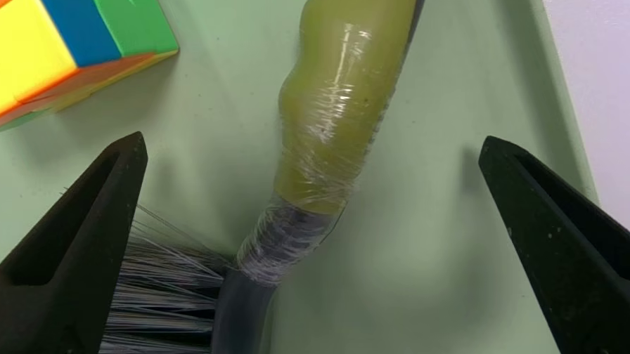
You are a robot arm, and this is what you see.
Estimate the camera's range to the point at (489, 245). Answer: 15.6 centimeters
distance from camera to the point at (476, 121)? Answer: 14.2 centimeters
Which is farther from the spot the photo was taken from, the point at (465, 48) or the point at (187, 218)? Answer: The point at (187, 218)
